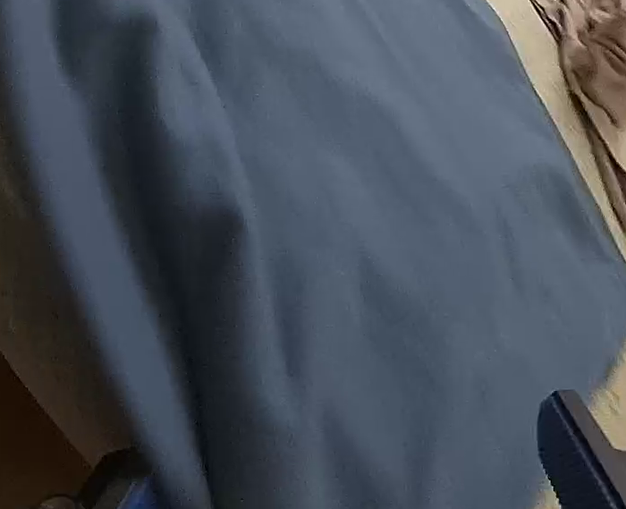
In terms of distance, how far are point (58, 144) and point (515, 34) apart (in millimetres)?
381

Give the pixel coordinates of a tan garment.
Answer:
[601,36]

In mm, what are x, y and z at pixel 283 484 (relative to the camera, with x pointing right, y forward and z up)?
(-8, 119, -53)

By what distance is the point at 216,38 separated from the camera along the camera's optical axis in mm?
169

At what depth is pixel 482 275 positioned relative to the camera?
222 mm

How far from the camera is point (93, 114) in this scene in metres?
0.121

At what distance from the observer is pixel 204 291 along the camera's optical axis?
12.6 centimetres

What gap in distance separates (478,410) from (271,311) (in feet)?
0.319

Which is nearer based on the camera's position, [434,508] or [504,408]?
[434,508]

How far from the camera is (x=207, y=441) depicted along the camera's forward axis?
11.9cm

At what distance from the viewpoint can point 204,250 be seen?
126mm

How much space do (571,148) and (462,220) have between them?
201 millimetres

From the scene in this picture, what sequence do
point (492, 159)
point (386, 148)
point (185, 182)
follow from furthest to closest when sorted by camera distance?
point (492, 159), point (386, 148), point (185, 182)

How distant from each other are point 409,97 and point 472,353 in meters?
0.114

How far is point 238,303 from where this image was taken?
0.414ft

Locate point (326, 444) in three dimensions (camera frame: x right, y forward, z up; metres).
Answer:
(0.003, 0.139, -0.050)

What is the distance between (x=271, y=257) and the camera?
0.150 meters

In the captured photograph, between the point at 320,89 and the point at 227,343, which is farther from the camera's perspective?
the point at 320,89
